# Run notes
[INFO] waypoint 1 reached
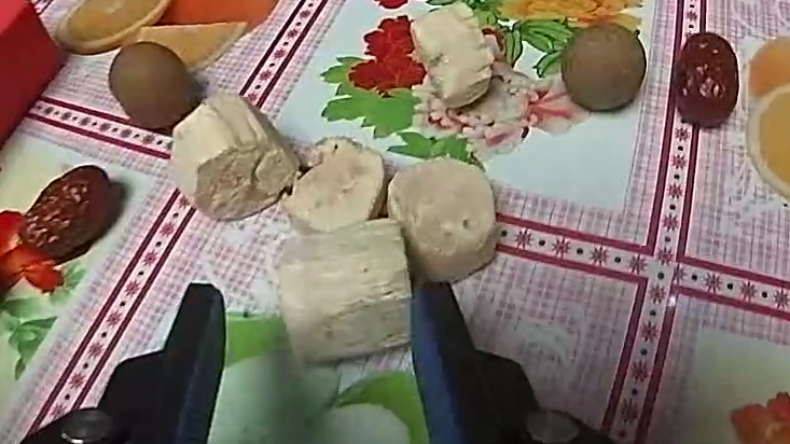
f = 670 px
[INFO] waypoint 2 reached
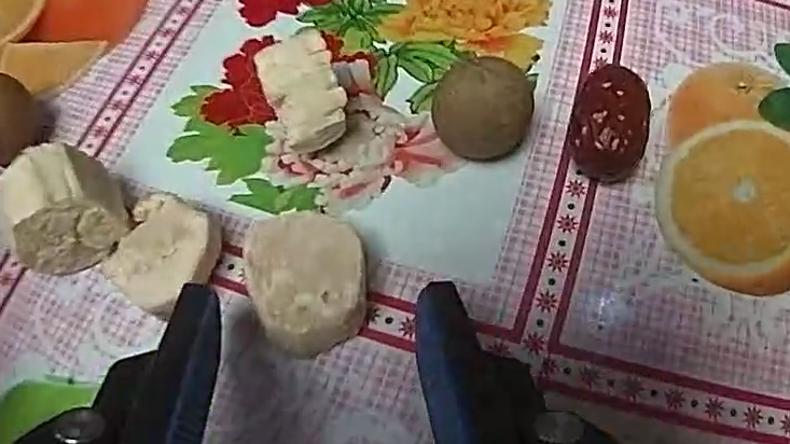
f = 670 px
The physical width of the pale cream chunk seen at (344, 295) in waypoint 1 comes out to three centimetres.
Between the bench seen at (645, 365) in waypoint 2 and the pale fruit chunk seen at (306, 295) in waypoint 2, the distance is seven centimetres.
